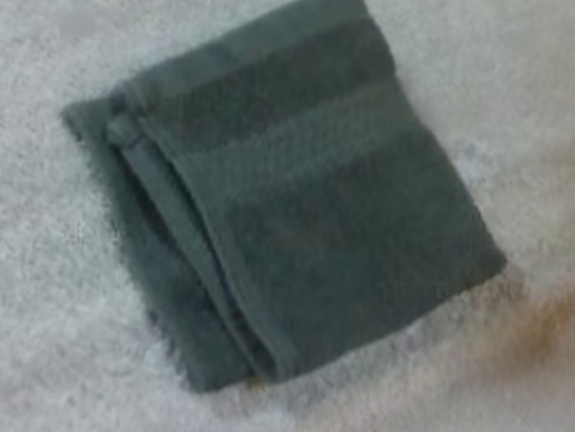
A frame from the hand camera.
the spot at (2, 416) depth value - 34.7 cm
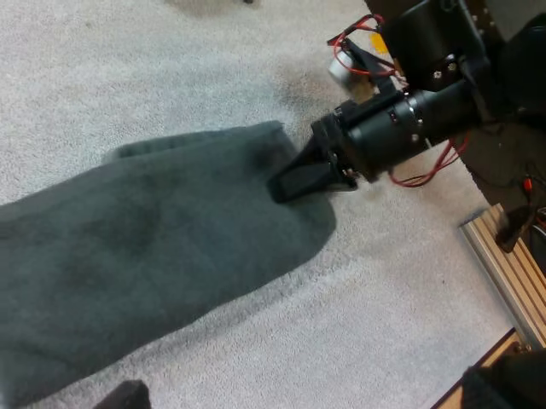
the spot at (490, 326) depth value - 55.0 cm
